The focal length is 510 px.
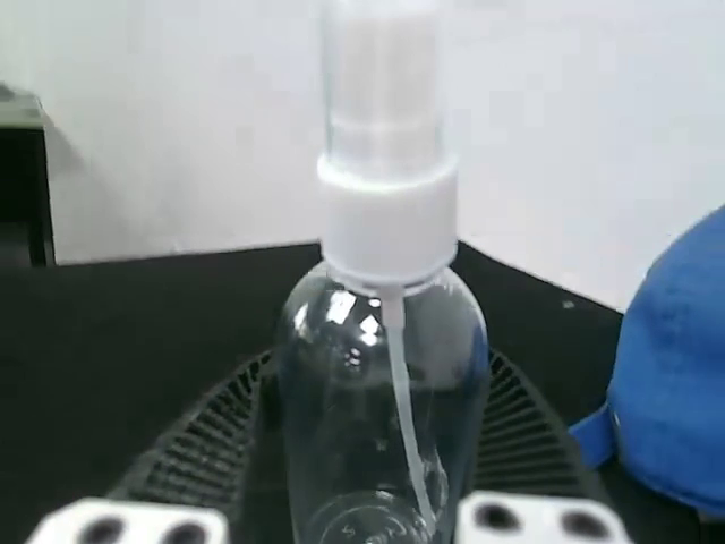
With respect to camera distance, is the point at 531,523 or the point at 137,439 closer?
the point at 531,523

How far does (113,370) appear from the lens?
9.63 inches

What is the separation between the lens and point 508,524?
0.249 ft

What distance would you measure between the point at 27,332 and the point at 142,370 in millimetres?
71

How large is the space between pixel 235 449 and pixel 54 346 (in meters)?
0.213

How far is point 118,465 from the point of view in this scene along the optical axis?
0.635 feet

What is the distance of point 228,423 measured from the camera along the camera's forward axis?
0.096 metres

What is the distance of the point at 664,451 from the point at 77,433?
0.224 metres

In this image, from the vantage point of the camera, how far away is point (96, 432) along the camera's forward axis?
0.681ft

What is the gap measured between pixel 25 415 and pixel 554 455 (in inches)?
8.51

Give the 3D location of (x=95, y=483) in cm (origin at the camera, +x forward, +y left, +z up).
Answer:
(18.4, 9.9, -7.6)

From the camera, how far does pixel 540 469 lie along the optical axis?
87 mm

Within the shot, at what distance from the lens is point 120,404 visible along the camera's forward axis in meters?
0.225

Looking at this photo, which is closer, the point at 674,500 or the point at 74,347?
the point at 674,500

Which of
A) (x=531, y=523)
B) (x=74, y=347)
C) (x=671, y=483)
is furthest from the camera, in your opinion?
(x=74, y=347)

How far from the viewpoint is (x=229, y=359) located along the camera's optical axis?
259mm

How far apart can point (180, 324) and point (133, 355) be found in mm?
33

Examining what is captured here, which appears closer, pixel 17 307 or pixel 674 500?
pixel 674 500

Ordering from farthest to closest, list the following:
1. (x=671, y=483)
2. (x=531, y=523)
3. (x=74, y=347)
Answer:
(x=74, y=347) > (x=671, y=483) > (x=531, y=523)

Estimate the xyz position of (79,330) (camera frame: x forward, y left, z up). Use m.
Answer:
(0.269, 0.153, -0.030)

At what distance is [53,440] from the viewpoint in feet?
0.660

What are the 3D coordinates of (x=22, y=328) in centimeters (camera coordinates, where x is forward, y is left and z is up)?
(26.6, 18.2, -2.9)
